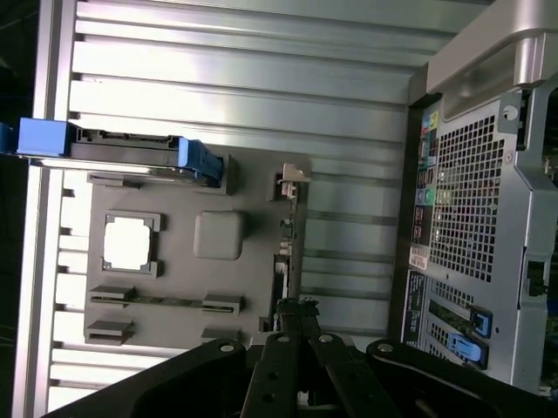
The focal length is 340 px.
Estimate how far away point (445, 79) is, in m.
0.27
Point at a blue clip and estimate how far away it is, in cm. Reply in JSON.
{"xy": [196, 158], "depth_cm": 20.0}
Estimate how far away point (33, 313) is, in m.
0.35
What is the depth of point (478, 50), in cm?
22.6
